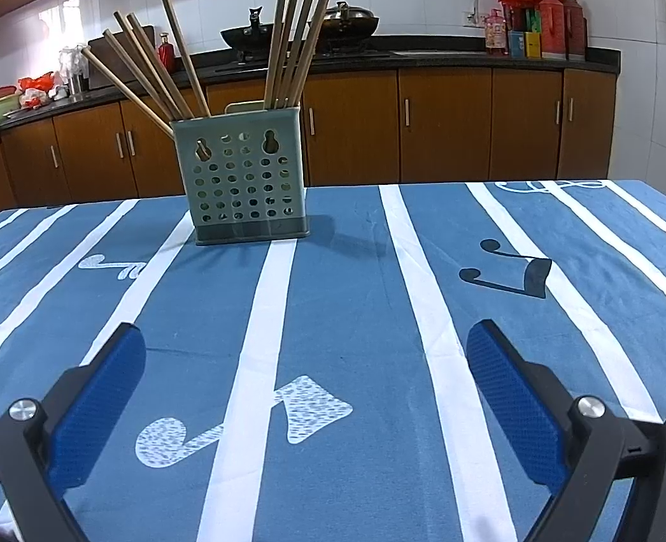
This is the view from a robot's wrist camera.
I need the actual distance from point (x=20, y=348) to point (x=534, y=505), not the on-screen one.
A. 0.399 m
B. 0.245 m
A
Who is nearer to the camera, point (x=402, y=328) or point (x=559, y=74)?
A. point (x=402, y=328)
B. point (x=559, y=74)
A
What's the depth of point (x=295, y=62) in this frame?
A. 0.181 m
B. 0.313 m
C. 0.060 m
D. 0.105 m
B
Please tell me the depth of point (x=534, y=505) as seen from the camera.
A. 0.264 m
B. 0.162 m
B
